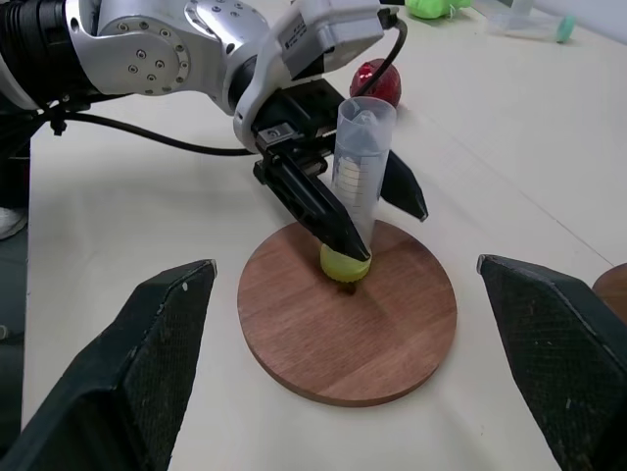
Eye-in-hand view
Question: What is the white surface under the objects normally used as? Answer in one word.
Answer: Table

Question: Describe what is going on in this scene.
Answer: A silver and black robot arm is gripping a clear plastic tube over a round wooden board on a pale tabletop. A dark red, rounded object sits behind the tube, and a bright green item is near the top edge. Two dark gripper fingers frame the view from the lower left and right.

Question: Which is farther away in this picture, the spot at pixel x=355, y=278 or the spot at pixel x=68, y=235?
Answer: the spot at pixel x=68, y=235

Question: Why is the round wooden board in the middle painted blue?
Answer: The round board isn't blue; it is brown with a visible wood grain.

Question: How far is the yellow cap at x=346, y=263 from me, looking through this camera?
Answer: around 24.4 centimeters

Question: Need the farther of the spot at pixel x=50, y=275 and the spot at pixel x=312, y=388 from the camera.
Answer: the spot at pixel x=50, y=275

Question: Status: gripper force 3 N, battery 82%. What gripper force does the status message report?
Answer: The status message reports a gripper force of 3 N.

